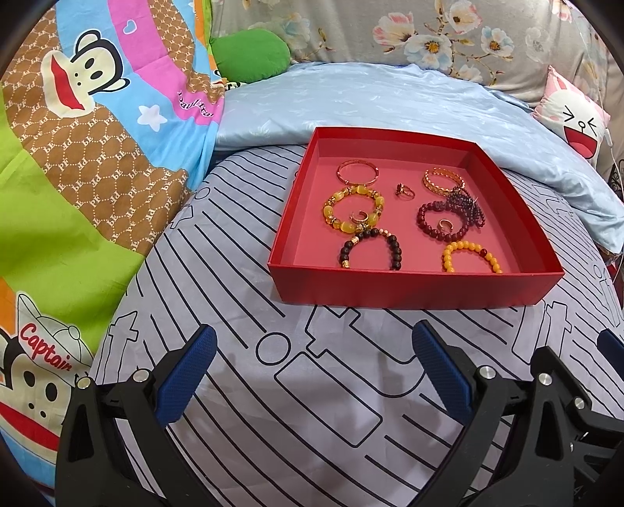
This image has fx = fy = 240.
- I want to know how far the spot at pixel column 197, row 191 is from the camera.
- 31 centimetres
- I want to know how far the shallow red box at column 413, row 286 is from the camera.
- 14 centimetres
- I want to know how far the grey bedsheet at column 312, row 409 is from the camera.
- 13 centimetres
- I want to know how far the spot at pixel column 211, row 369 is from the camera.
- 15 centimetres
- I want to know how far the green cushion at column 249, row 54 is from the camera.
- 65 centimetres
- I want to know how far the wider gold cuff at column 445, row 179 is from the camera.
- 28 centimetres
